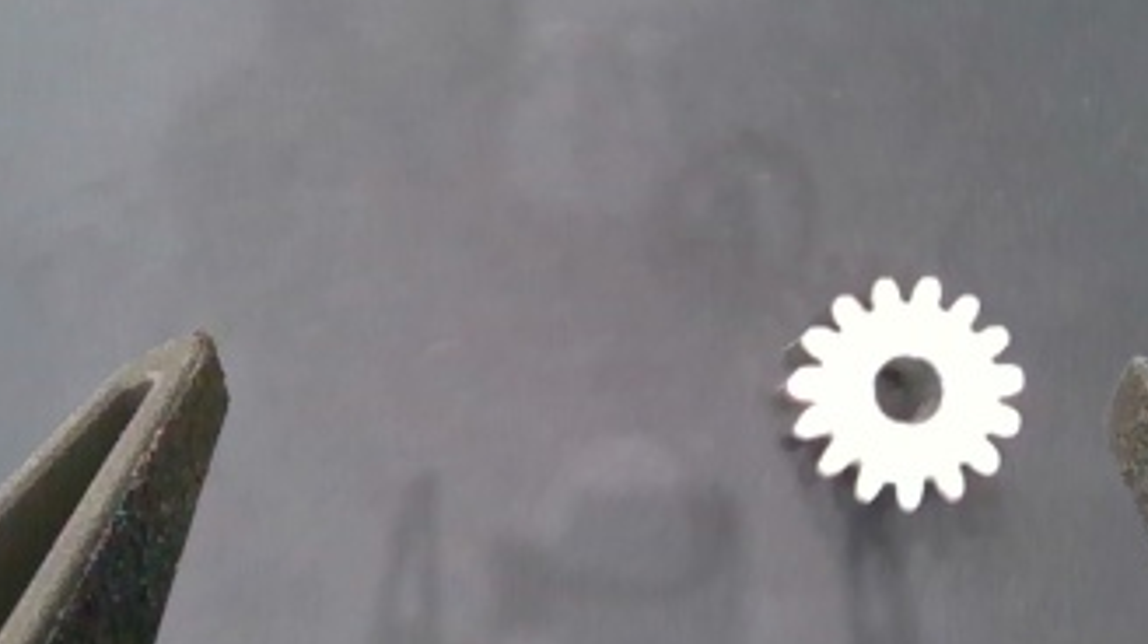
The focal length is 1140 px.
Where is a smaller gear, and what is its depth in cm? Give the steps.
Pixel: (904, 390)
Edge pixels: (833, 313), (978, 474)
Span in pixels = √((978 - 833)² + (474 - 313)²) = 217 px
Real span ≈ 4.7 cm
Depth = focal length × real span / span in pixels = 1140 × 4.7 / 217 = 24.7 cm
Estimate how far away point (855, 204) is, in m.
0.276
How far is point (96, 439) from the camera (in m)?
0.104
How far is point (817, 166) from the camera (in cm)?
27.7
